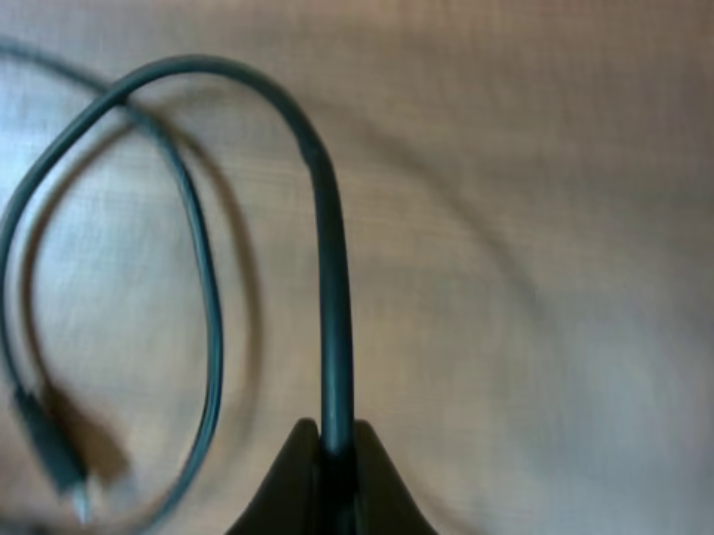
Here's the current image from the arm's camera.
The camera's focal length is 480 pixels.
<question>i need the depth for the spot at pixel <656, 82>
Answer in a sentence.</question>
<answer>The spot at pixel <656, 82> is at a depth of 180 millimeters.</answer>
<question>Depth reading at the spot at pixel <615, 387>? Answer in a sentence.</question>
<answer>The z-distance from the camera to the spot at pixel <615, 387> is 185 millimeters.</answer>
<question>Give me the range from the camera to the spot at pixel <211, 501>. Answer in a sentence.</question>
<answer>Measured from the camera, the spot at pixel <211, 501> is 186 millimeters away.</answer>
<question>Please report the distance between the lens and the spot at pixel <537, 187>. Answer in a sentence.</question>
<answer>The spot at pixel <537, 187> has a depth from the camera of 181 millimeters.</answer>
<question>Depth reading at the spot at pixel <26, 28>? Answer in a sentence.</question>
<answer>The spot at pixel <26, 28> sits 178 millimeters from the camera.</answer>
<question>Tell me the distance from the viewpoint to the spot at pixel <441, 34>. Answer in a sentence.</question>
<answer>The distance between the camera and the spot at pixel <441, 34> comes out to 179 millimeters.</answer>
